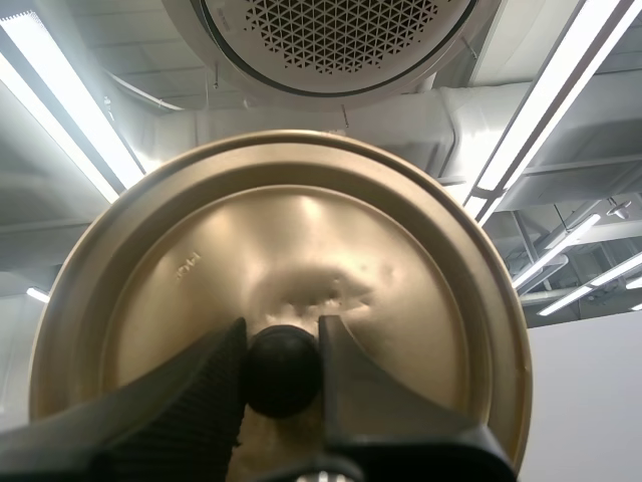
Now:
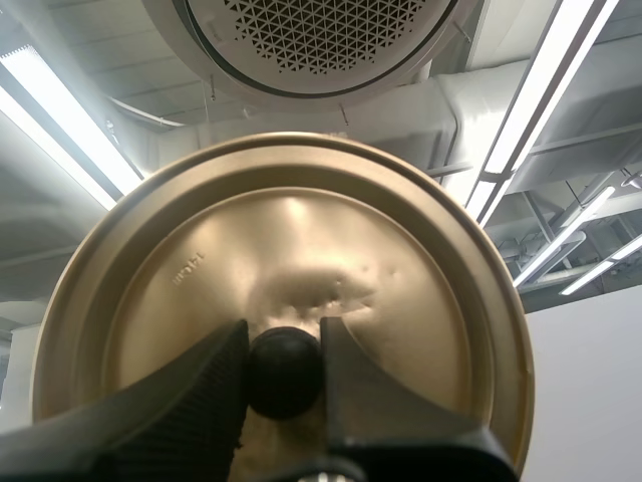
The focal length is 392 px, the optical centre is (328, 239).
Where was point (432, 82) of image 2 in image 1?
[435, 94]
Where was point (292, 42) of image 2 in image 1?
[301, 39]
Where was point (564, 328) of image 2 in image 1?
[543, 350]
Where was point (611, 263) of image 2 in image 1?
[589, 289]
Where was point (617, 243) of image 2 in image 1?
[597, 270]
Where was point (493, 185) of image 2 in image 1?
[484, 201]
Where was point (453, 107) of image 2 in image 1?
[453, 121]
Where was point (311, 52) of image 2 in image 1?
[319, 51]
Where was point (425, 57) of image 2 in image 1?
[432, 68]
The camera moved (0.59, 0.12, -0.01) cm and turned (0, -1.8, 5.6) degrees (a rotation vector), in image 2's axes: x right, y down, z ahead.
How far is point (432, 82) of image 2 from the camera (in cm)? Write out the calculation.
Same point in image 1: (435, 94)
Lens distortion: small
With the camera's turn undone = (435, 94) rotated by (0, 1.8, -5.6) degrees = (433, 82)
Shift in x = 433 − 432 = 1 px, too small to triangulate
Estimated depth ≈ 194.1 cm
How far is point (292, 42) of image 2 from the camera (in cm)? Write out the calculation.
Same point in image 1: (301, 39)
Lens distortion: small
With the camera's turn undone = (301, 39) rotated by (0, 1.8, -5.6) degrees = (294, 42)
Shift in x = 294 − 292 = 2 px, too small to triangulate
Estimated depth ≈ 107.5 cm
